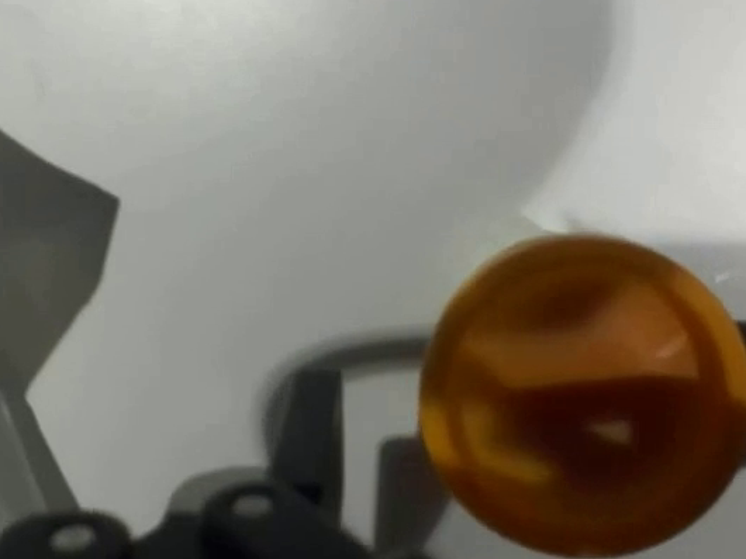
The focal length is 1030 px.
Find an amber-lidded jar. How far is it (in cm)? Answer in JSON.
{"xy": [589, 397], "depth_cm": 16.5}
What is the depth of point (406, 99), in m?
0.20
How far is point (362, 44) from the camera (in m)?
0.20
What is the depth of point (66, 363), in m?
0.22
